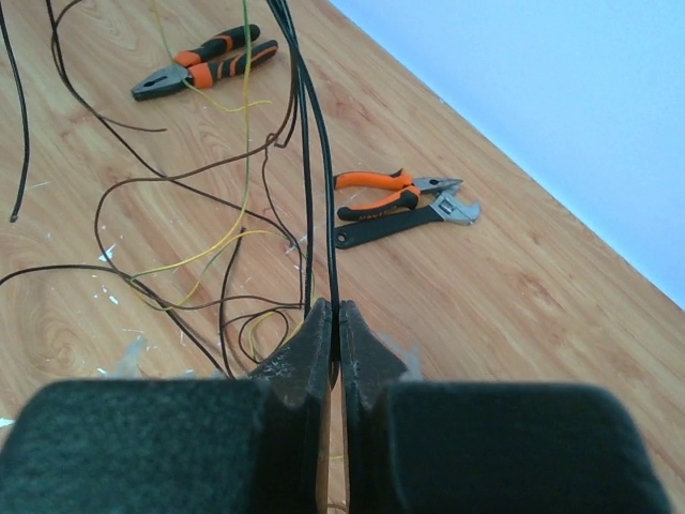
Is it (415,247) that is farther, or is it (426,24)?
(426,24)

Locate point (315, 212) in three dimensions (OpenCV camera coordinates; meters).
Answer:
(-0.024, -0.042, 0.420)

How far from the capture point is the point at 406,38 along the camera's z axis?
619 mm

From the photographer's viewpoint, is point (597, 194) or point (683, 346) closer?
point (683, 346)

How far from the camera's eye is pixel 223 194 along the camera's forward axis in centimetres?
40.3

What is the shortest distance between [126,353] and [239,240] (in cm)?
13.2

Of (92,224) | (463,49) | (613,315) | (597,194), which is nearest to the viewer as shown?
(92,224)

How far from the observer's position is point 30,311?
0.301 m

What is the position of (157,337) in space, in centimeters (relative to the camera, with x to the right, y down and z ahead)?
(-13.8, 6.4, 31.5)

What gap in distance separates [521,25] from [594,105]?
13.0 centimetres

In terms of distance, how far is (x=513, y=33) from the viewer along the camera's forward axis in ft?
1.669

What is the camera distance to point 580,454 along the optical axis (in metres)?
0.031

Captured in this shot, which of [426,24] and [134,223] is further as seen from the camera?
[426,24]

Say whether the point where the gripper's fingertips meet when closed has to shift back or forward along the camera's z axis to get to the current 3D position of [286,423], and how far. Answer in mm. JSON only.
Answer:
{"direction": "back", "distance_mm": 105}

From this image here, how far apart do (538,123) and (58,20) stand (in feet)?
1.944

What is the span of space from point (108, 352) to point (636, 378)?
19.11 inches

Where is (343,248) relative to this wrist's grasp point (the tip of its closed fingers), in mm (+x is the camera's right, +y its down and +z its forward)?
(10, -25, 254)

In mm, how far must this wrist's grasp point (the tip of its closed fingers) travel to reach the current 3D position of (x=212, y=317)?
212

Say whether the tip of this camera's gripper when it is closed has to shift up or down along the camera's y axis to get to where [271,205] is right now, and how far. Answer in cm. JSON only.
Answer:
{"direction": "up", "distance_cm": 6.8}

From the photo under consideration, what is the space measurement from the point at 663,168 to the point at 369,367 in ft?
1.742

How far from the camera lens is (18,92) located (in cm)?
40.3

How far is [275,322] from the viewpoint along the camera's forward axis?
13.65 inches

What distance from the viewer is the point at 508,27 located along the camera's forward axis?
0.509 m

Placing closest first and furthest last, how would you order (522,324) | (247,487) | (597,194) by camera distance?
(247,487)
(522,324)
(597,194)

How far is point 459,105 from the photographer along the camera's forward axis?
1.988 ft

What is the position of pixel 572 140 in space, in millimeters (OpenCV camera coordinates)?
(291, -142, 516)

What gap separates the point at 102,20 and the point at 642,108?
2.060ft
